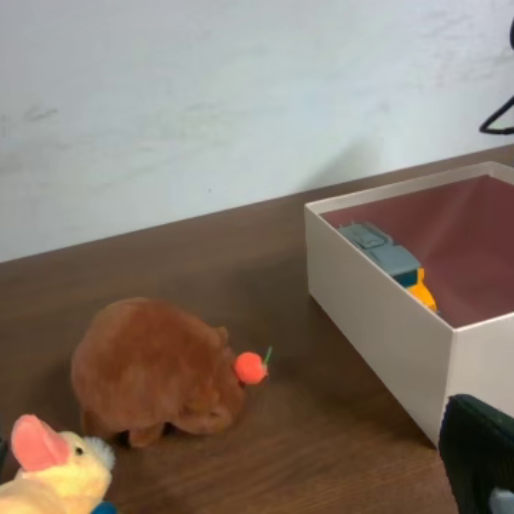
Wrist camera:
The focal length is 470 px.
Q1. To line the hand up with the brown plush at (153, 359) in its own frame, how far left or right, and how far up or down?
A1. Left: 4.4 centimeters, down: 10.8 centimeters

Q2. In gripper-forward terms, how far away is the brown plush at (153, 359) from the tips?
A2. 15.6 centimeters

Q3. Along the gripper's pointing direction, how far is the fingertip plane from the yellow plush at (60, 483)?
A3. 9.3 centimeters

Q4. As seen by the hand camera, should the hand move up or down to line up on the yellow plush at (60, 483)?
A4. Down

